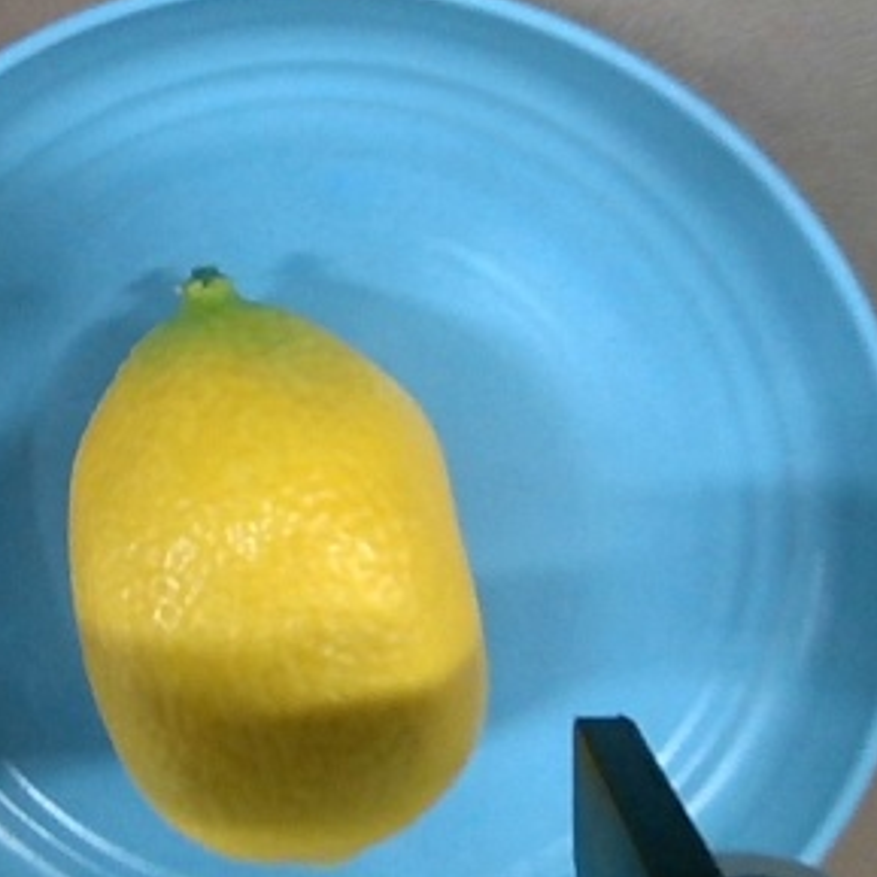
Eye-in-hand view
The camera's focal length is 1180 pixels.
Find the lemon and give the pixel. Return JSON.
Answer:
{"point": [271, 572]}
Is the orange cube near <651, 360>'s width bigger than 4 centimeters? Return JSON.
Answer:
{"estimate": null}
